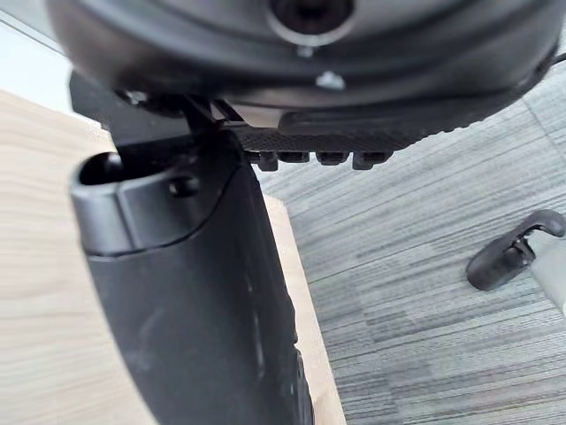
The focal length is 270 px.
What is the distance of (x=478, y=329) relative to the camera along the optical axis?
1.723ft

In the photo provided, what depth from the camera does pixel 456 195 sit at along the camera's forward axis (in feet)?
1.895

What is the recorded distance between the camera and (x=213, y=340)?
0.205 ft

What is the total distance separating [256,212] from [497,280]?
58.5cm

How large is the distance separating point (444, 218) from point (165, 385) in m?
0.637

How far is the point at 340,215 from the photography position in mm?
700

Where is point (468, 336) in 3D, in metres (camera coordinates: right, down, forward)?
(0.359, 0.238, 0.532)

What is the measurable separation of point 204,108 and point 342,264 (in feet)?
2.157

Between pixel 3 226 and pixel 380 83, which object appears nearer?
pixel 380 83

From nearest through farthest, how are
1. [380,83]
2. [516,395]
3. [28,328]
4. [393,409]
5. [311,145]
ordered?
[380,83] < [311,145] < [28,328] < [516,395] < [393,409]

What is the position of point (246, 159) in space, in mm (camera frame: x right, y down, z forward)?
(-11, -15, 70)

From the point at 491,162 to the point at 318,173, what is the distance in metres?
0.390

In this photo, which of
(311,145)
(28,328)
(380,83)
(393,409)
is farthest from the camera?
(393,409)

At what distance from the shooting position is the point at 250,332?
67 mm

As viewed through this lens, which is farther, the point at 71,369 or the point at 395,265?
the point at 395,265

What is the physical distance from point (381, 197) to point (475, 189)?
0.190m

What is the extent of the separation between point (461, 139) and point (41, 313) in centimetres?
73.8

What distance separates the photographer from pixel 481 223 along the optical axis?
547 mm

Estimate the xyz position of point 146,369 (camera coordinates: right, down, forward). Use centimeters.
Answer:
(-3.4, 3.7, 6.4)

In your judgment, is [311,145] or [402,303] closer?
[311,145]

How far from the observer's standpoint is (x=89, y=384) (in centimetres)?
21.7

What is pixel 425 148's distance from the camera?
0.625 meters

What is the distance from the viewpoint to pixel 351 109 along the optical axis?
5.5cm
